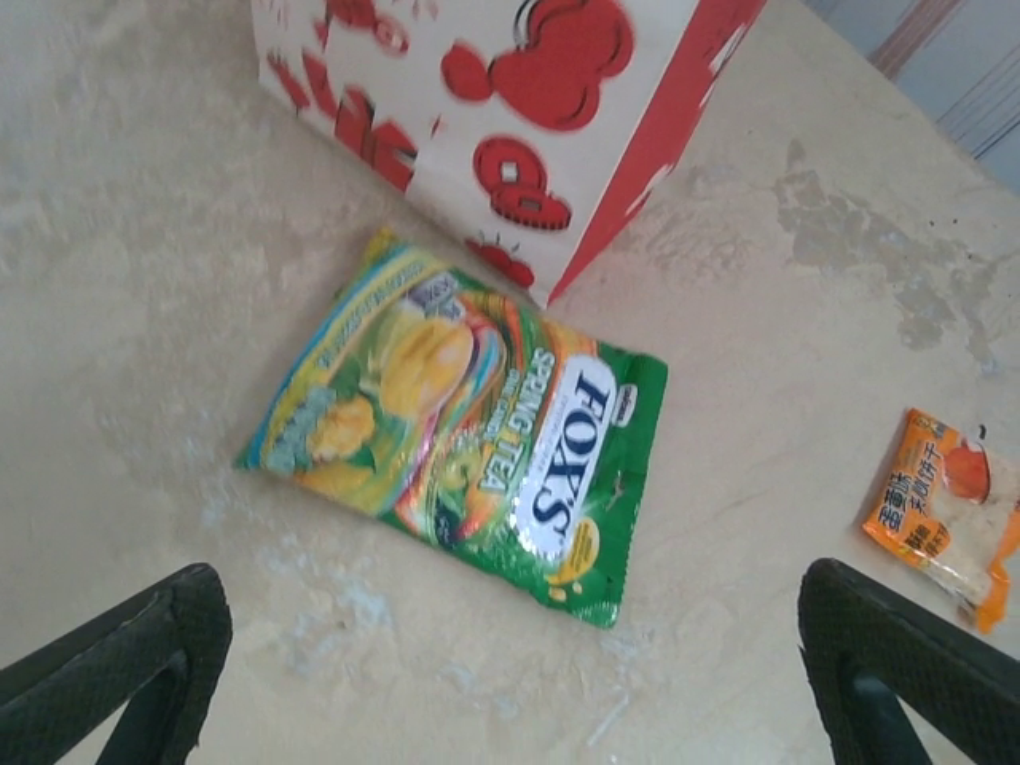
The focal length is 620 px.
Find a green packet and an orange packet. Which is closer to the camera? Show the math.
Green packet: pixel (462, 423), depth ≈ 25.6 cm
Orange packet: pixel (941, 510), depth ≈ 32.2 cm
Depths: 25.6 < 32.2
Closer: green packet
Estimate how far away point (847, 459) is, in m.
0.334
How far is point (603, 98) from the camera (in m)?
0.223
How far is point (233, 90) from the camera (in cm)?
34.4
